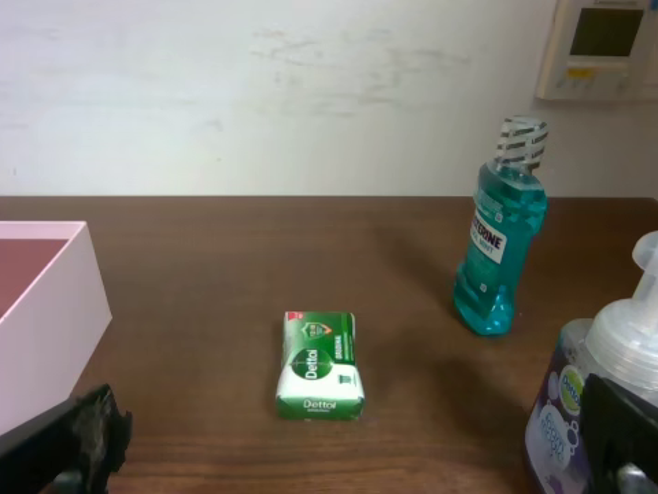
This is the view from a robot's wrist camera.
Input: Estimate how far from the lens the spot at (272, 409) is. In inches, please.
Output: I'd say 12.0 inches.
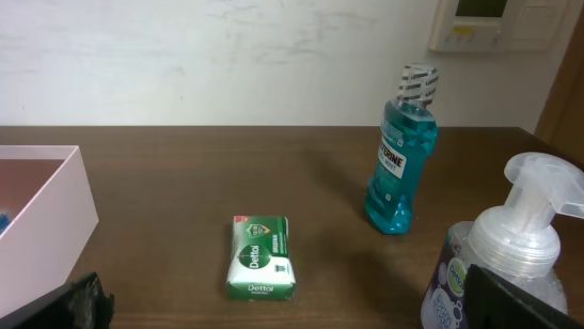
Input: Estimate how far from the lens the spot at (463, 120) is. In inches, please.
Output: I'd say 27.2 inches.
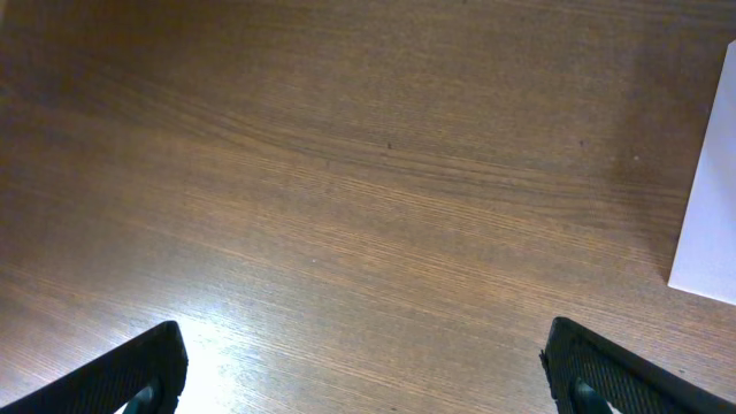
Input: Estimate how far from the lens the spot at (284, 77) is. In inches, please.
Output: I'd say 14.1 inches.
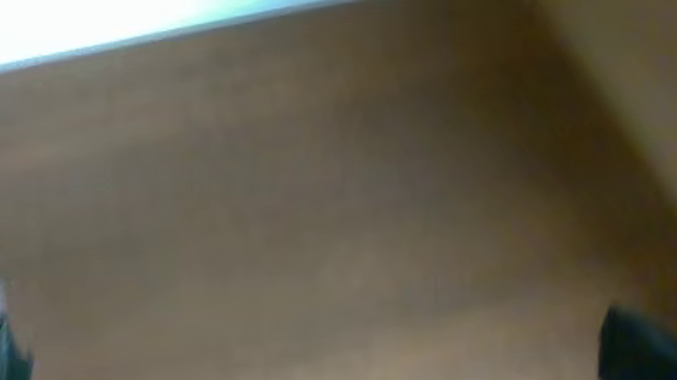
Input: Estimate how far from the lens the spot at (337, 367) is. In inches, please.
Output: I'd say 20.9 inches.
